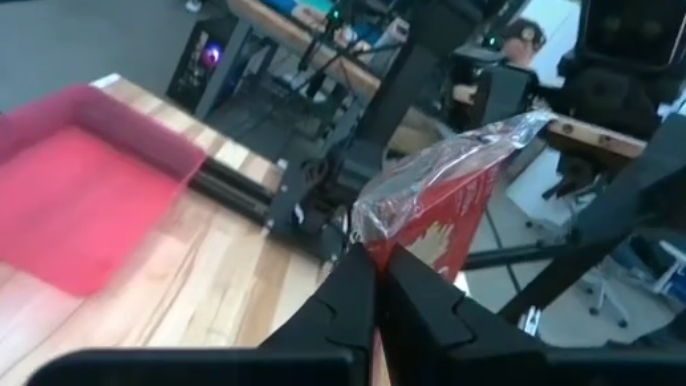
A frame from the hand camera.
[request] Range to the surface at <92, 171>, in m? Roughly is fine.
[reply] 0.53 m
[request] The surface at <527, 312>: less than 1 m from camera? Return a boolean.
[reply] True
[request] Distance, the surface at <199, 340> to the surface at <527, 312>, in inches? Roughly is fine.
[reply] 20 in
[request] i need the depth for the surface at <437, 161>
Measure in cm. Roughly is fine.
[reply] 12 cm
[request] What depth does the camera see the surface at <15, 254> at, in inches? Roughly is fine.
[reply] 15 in
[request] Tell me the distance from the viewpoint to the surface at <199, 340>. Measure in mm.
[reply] 440 mm
